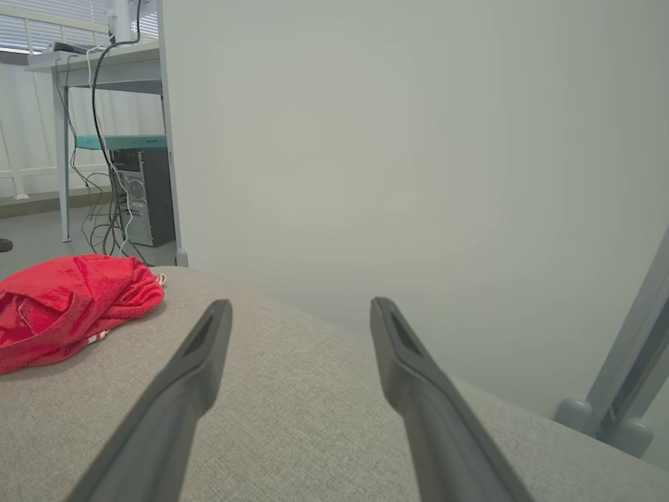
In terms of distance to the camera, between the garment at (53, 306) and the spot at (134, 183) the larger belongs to the spot at (134, 183).
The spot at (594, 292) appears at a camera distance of nineteen inches.
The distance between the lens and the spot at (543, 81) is eighteen inches.
